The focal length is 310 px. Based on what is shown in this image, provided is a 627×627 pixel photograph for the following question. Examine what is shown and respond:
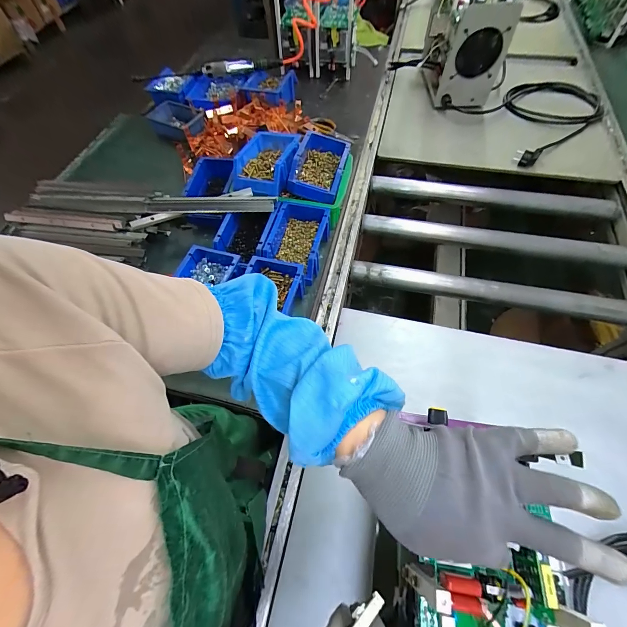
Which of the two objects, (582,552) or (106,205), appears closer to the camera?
(582,552)

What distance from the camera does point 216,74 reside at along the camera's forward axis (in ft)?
3.279

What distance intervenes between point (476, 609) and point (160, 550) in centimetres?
23.8

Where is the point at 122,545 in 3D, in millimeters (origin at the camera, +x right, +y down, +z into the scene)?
(-109, 132, 176)

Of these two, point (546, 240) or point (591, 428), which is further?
point (546, 240)

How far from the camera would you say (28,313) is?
161 mm

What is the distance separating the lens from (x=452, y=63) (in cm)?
81.9

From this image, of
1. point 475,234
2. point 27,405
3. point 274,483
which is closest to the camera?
point 27,405

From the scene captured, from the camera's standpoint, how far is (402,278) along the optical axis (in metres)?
0.678

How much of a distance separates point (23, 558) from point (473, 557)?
250 mm

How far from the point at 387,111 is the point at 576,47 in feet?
2.288

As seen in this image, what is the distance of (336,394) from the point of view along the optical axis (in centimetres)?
22.0

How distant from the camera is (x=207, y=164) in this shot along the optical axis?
0.744m

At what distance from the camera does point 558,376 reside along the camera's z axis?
20.51 inches

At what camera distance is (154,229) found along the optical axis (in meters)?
0.668

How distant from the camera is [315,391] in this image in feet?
0.736

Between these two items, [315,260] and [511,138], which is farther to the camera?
[511,138]

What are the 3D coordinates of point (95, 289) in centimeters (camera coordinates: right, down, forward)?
(-13.6, -1.5, 19.3)

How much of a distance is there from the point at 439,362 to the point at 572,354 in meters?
0.233

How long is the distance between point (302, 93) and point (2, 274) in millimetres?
1254

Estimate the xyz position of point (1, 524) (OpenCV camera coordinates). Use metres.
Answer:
(-0.136, 0.092, 0.135)

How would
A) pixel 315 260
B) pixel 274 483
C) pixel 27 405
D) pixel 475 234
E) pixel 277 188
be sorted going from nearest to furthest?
pixel 27 405
pixel 274 483
pixel 315 260
pixel 277 188
pixel 475 234

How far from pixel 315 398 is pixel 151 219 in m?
0.599
